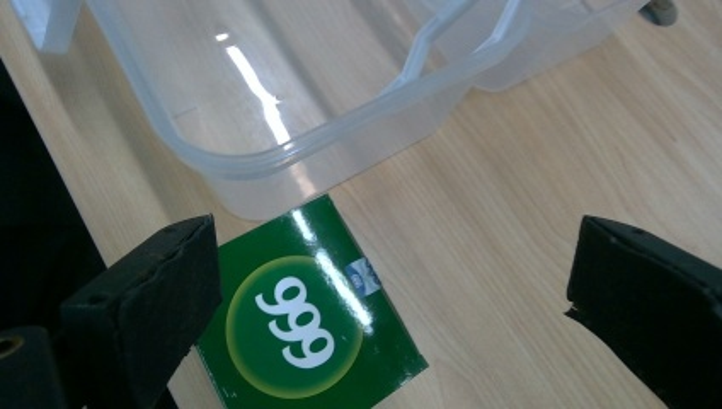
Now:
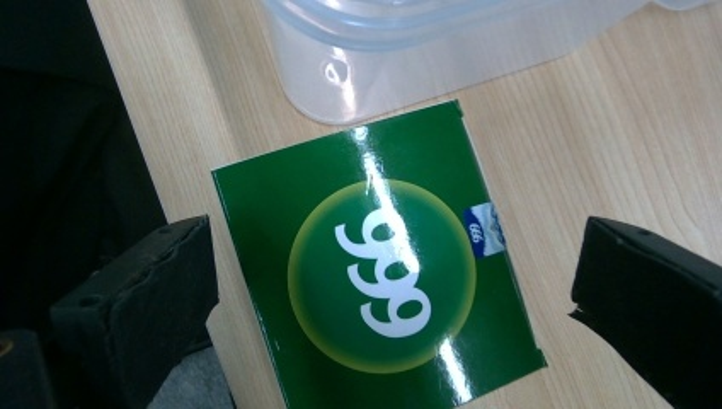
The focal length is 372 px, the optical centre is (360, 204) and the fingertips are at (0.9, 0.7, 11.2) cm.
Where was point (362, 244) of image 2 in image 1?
[276, 305]
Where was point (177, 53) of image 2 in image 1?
[132, 190]
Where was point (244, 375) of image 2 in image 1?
out of view
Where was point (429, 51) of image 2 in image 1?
[329, 153]
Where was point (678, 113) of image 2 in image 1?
[526, 158]
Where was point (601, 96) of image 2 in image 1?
[466, 157]
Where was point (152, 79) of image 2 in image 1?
[113, 213]
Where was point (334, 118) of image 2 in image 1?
[260, 216]
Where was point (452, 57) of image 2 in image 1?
[345, 152]
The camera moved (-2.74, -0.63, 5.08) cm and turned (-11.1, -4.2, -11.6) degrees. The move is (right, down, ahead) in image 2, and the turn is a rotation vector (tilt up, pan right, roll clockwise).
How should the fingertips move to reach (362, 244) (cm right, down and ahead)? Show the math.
In image 1: (276, 305)
Lens distortion: small
With the camera's turn undone = (276, 305) rotated by (11.1, 4.2, 11.6) degrees = (295, 215)
Disparity in x = 295 - 362 = -67 px
Pixels from centre = 295 - 360 = -65 px
Depth = (focal length · move right - pixels from centre · move ahead) / disparity = (372 · (-2.74) - (-65) · 5.08) / (-67) = (-1019.28 - (-330.2)) / (-67) = -689.08 / (-67) = 10.3 cm
Right of the camera = (x - centre x) · depth / focal length = (362 - 360) · 10.3 / 372 = 0.1 cm
Down from the camera = (y - centre y) · depth / focal length = (244 - 204) · 10.3 / 372 = 1.1 cm
Offset = (right, down, depth) - fingertips = (0.1, 1.1, 10.3) - (0.9, 0.7, 11.2) = (-0.8, 0.4, -0.9) cm
Would the fingertips close on that exact spot? yes
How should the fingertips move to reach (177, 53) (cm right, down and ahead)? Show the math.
In image 1: (132, 190)
Lens distortion: small, but the parallax is too slight for a reliable depth
Estimated depth ≈ 17.6 cm
Right of the camera = (x - centre x) · depth / focal length = (177 - 360) · 17.6 / 372 = -8.7 cm
Down from the camera = (y - centre y) · depth / focal length = (53 - 204) · 17.6 / 372 = -7.1 cm
Offset = (right, down, depth) - fingertips = (-8.7, -7.1, 17.6) - (0.9, 0.7, 11.2) = (-9.6, -7.8, 6.4) cm
Would the fingertips close on that exact spot? no
